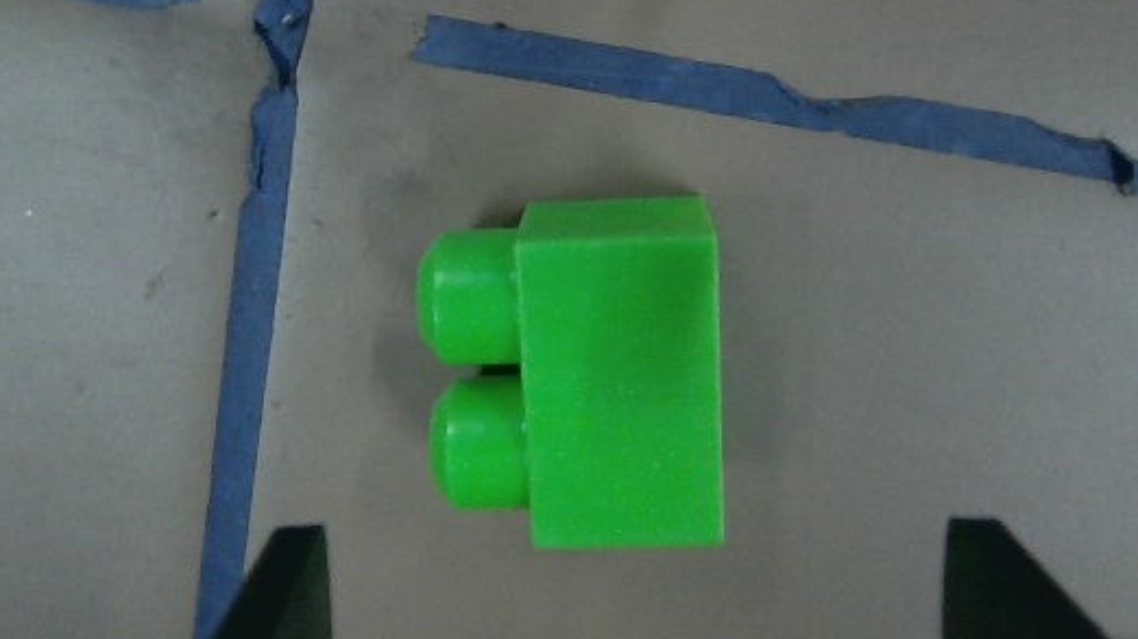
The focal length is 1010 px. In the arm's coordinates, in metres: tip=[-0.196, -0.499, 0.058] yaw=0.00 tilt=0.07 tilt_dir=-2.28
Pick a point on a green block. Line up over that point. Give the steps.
Green block: pixel (591, 437)
Spot straight below the gripper: (625, 456)
Offset right in the picture ≈ -0.006 m
Offset up in the picture ≈ 0.004 m
Picture right, in the arm's axes = (cos(yaw), sin(yaw)) = (cos(0.00), sin(0.00)) = (1.000, 0.000)
Picture up, in the arm's axes = (-sin(yaw), cos(yaw)) = (0.000, 1.000)
Move = offset right × picture right + offset up × picture up = -0.006 × (1.000, 0.000) + 0.004 × (0.000, 1.000) = (-0.006, 0.004) m
New position = tip + move = (-0.196, -0.499) + (-0.006, 0.004) = (-0.202, -0.495) m
Distance to move = √((-0.006)² + 0.004²) = 0.007 m
Lined up to begin with (within 0.02 m)? 0.007 < 0.02, so yes
